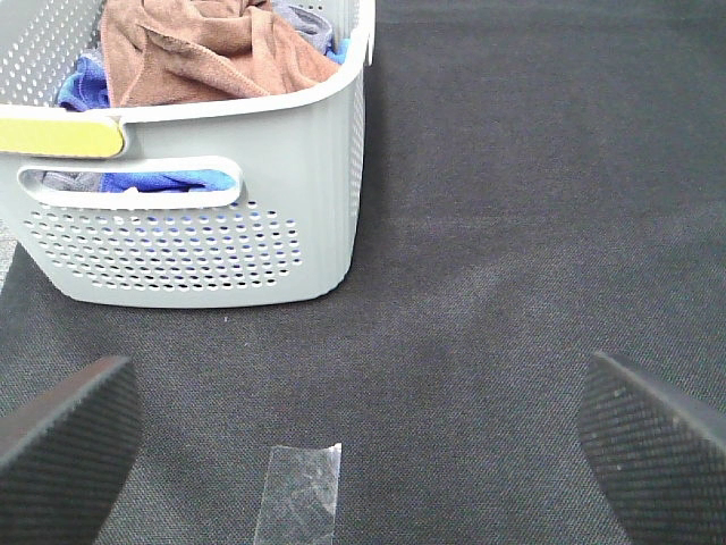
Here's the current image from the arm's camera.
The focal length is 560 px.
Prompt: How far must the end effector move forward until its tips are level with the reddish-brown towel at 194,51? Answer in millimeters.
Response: 357

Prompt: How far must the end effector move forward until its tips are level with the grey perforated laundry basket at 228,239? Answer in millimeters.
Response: 234

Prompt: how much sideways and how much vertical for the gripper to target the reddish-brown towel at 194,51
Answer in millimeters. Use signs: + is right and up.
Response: -122, 60

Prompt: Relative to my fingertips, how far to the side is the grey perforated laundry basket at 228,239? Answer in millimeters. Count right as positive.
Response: -81

